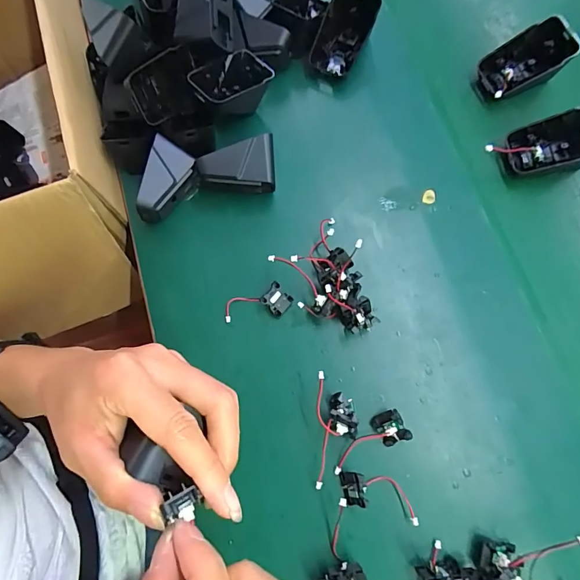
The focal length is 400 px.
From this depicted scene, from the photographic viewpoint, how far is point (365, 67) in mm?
385

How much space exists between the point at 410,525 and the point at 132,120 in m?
0.399

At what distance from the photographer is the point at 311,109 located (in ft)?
1.295

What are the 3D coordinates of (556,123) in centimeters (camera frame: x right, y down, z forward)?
(21.9, -13.8, 35.5)

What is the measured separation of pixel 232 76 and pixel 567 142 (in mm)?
294

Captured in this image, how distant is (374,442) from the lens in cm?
30.3

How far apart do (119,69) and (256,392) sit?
30.1 cm

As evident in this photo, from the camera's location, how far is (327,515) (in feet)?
0.950

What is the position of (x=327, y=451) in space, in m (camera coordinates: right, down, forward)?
(0.027, 0.123, 0.299)

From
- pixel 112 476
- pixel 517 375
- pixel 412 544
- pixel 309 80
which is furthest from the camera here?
pixel 309 80

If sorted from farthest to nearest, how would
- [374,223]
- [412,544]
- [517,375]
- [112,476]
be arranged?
[374,223], [517,375], [412,544], [112,476]

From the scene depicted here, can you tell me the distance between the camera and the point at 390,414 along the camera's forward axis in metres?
0.297

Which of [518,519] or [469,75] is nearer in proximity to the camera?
[518,519]

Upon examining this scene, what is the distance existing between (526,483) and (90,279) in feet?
1.298

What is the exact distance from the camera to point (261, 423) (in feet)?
1.028

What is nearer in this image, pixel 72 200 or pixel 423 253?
pixel 72 200

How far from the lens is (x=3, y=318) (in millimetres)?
347

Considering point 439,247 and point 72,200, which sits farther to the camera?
point 439,247

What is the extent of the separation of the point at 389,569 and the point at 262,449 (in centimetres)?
12.0

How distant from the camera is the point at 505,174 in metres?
0.369

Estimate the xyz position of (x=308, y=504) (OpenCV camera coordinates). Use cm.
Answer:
(1.3, 16.0, 29.3)

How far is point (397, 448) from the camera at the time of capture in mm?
301

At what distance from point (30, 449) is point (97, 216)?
214mm
